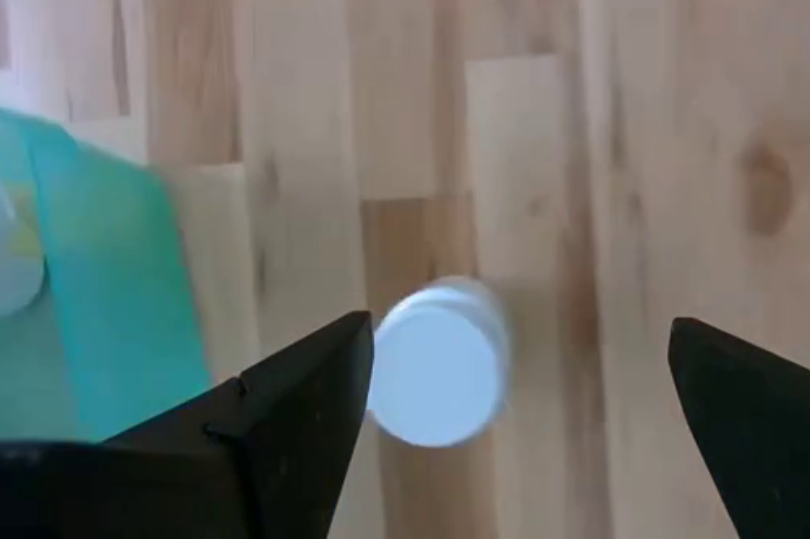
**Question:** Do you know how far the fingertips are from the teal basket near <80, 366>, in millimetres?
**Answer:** Around 127 millimetres.

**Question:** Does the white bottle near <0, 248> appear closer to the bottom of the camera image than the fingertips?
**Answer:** No.

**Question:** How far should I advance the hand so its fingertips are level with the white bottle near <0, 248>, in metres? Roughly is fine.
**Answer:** Around 0.04 metres.

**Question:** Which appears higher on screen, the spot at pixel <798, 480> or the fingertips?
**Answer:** The fingertips.

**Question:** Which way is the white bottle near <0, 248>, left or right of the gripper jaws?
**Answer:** Left.

